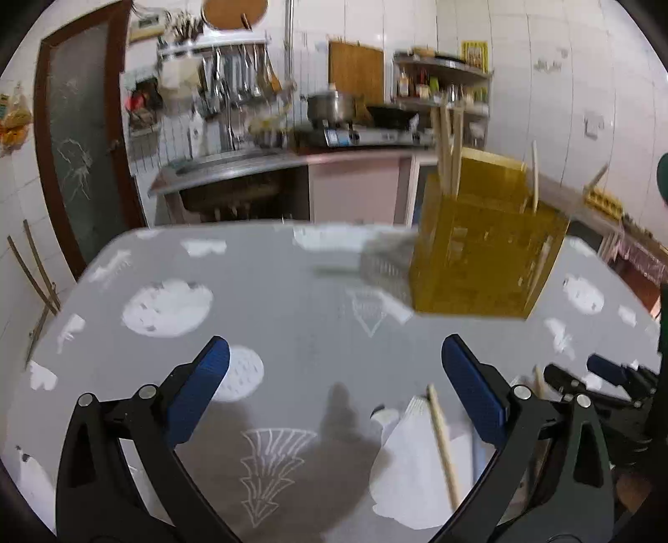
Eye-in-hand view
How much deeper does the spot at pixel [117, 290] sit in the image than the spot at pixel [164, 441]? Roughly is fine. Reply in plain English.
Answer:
214 millimeters.
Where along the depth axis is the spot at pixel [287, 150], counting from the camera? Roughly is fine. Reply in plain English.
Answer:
I'd estimate 1083 millimeters.
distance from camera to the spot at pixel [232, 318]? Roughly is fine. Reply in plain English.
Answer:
Its depth is about 245 millimeters.
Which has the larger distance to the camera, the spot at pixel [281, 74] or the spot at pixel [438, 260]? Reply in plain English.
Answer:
The more distant is the spot at pixel [281, 74].
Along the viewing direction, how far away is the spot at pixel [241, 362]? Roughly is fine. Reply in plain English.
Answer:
The camera is 203 millimeters from the spot at pixel [241, 362].
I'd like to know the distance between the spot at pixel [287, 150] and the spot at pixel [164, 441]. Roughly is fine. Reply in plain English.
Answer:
The distance is about 1198 millimeters.
